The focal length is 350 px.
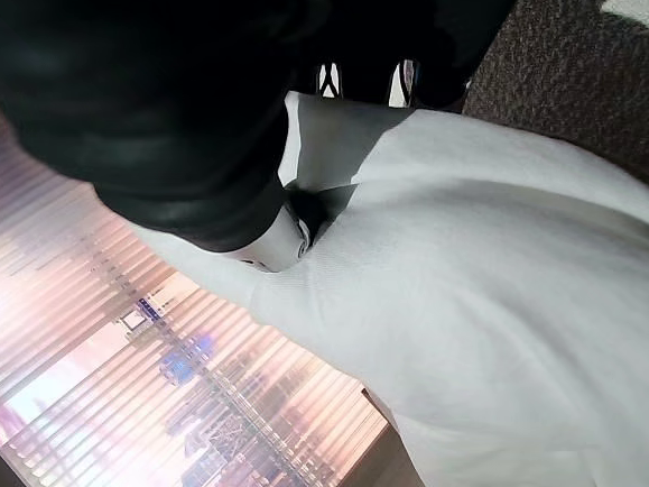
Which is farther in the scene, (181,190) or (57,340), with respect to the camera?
(57,340)

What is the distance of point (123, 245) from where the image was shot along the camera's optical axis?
3.681 feet

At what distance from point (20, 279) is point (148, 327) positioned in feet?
1.223

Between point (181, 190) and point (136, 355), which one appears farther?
point (136, 355)

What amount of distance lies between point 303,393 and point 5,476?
84.0 centimetres

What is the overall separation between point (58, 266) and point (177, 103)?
4.007ft

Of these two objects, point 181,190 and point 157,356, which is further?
point 157,356

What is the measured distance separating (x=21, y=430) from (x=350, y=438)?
976 mm

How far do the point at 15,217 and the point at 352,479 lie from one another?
52.14 inches

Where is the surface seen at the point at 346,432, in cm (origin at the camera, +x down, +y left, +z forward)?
(66.5, -7.9, 120.8)

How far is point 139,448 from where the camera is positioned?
37.89 inches

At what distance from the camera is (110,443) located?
0.941m

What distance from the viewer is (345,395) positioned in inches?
49.55

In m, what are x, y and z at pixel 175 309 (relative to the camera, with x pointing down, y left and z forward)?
(0.213, 0.485, 1.121)

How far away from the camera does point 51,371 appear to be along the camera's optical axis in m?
0.948

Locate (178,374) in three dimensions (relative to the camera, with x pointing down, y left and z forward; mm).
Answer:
(408, 456, 1065)

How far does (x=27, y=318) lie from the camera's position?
96.6cm

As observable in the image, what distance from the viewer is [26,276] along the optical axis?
0.993 meters

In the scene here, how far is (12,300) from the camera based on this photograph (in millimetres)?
965

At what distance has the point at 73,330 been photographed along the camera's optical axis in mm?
996
